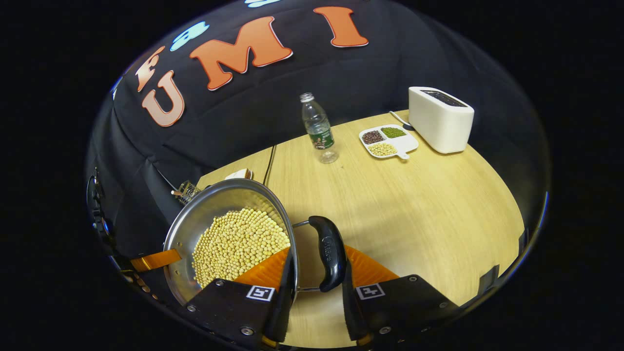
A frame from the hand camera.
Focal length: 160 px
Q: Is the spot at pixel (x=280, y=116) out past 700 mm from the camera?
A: nope
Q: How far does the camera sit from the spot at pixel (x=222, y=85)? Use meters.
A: 0.387 m, roughly.
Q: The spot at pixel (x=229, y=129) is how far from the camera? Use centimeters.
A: Around 54.2 cm.
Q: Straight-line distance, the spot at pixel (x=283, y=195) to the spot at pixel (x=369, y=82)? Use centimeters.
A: It comes to 52.4 cm.
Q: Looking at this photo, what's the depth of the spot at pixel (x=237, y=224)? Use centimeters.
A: Around 23.1 cm.
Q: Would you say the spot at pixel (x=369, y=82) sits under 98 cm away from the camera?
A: yep
